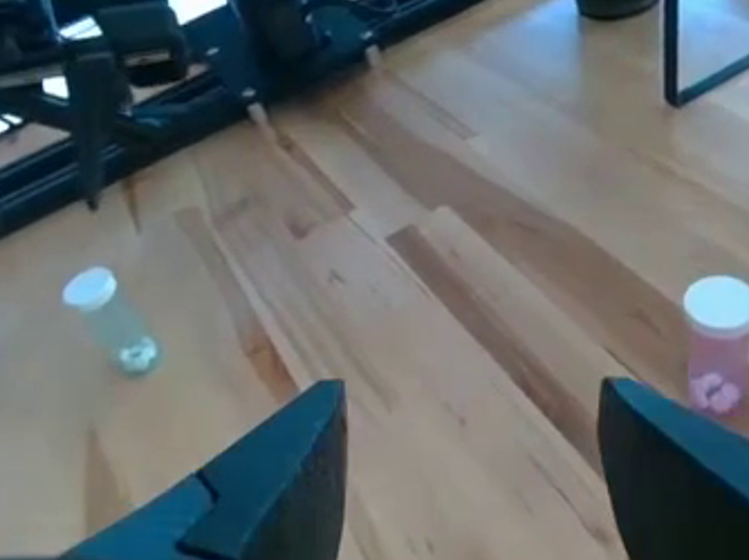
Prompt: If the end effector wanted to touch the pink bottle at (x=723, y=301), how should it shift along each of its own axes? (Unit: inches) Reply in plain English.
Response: The gripper should go 4.1 inches right, 1.8 inches down and 6.1 inches forward.

